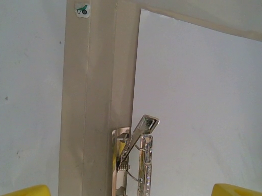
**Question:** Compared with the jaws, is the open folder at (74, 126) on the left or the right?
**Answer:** left

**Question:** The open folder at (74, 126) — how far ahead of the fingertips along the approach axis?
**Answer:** roughly 7.4 centimeters

